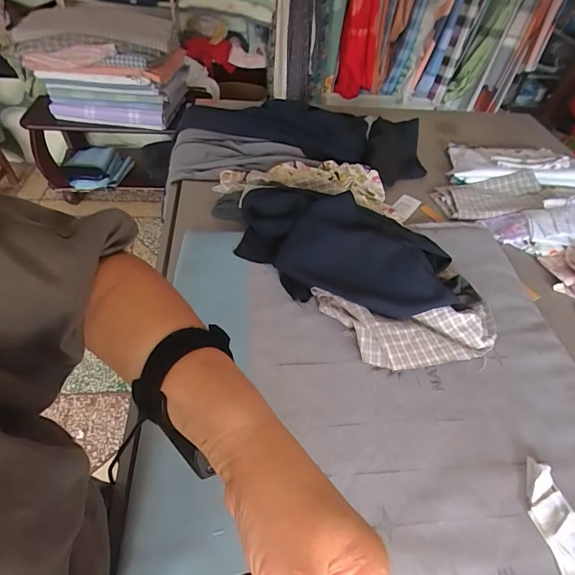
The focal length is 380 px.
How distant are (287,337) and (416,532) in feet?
1.048

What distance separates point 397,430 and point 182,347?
40.7 centimetres

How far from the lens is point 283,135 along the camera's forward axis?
1.015m

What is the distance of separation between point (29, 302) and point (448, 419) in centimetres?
55.4

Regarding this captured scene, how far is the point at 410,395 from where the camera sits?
0.584 meters

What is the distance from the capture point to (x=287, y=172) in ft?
3.033

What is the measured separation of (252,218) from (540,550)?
688 millimetres

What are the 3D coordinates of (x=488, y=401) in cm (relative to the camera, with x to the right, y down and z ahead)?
(31.6, 17.9, 59.3)

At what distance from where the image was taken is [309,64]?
2.324 m

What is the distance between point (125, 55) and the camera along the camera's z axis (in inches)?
62.04

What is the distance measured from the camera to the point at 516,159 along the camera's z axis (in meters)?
1.071

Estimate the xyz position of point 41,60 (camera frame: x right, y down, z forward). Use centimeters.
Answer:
(-108.2, -100.1, 165.7)

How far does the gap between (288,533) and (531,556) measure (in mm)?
457

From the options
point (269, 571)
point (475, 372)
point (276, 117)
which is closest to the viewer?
point (269, 571)

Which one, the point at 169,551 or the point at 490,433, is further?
the point at 490,433

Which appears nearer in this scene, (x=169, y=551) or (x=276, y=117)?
(x=169, y=551)

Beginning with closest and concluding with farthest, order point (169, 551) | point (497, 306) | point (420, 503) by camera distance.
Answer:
point (169, 551), point (420, 503), point (497, 306)

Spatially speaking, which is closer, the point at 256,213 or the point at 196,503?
the point at 196,503

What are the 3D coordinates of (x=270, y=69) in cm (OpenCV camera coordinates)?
(-10.6, -135.9, 234.2)

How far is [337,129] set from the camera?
1.046 m

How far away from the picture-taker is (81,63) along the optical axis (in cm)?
162.5

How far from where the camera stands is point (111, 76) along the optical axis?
65.11 inches

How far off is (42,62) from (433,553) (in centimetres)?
220.2
